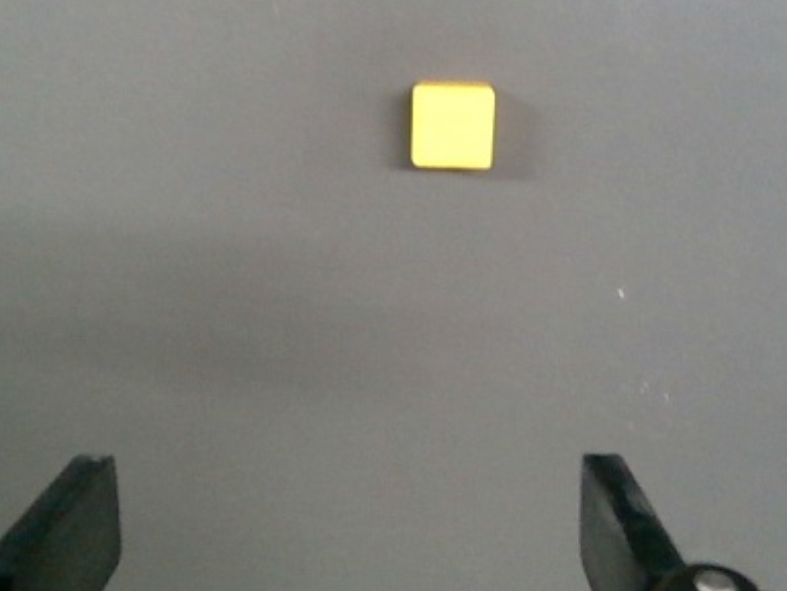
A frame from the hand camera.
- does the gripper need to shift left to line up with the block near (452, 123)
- no
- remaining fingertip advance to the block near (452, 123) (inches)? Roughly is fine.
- 13 in
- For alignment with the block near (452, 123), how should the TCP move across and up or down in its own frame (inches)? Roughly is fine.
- right 2 in, up 3 in
